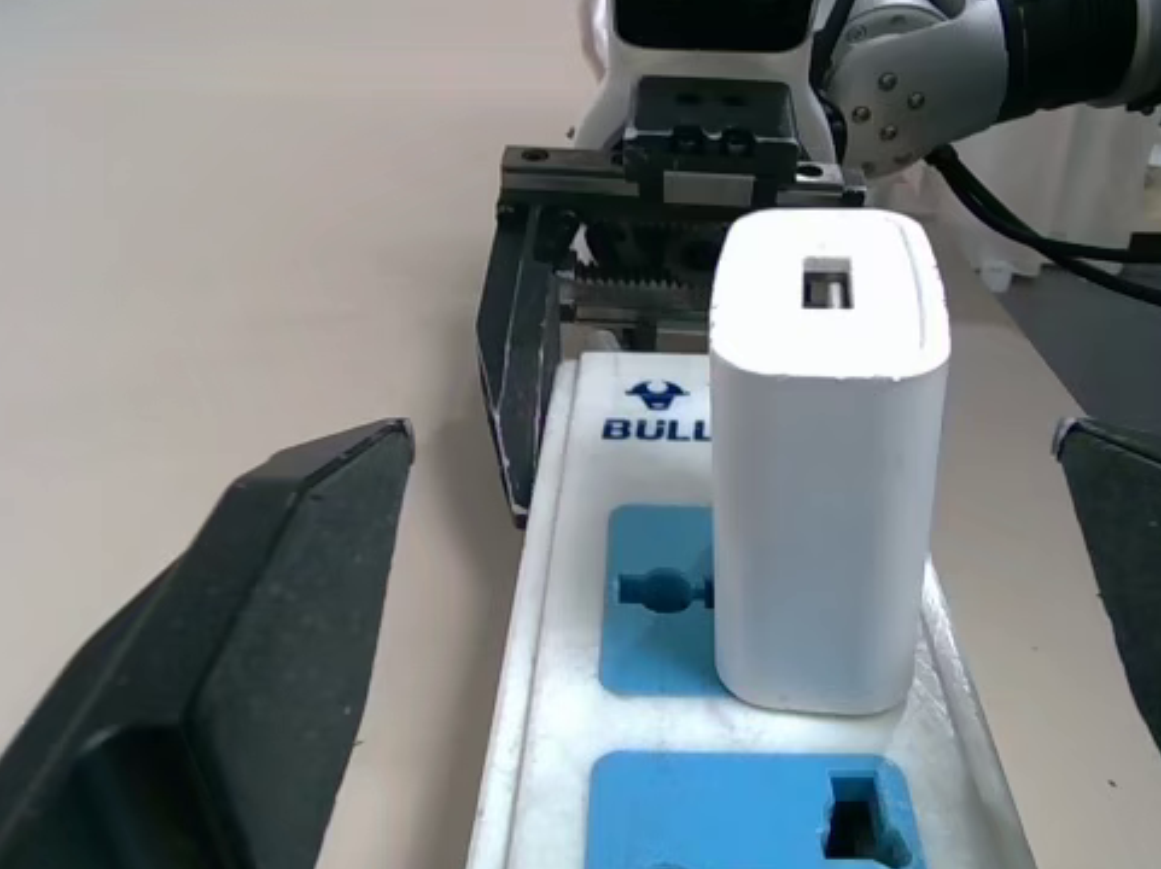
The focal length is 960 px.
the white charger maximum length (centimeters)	5.9
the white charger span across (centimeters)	2.3
